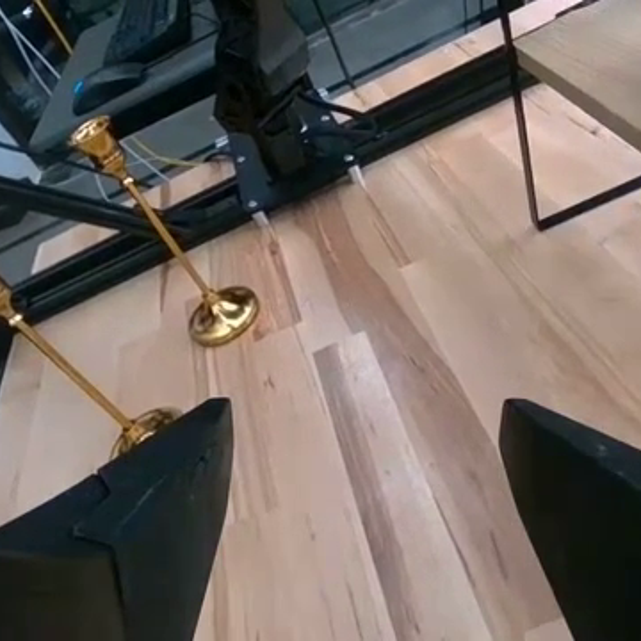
Operator: Which way is the gold stem located at (x=32, y=337) from the fingertips, left or right, and how far?
Robot: left by 7.4 inches
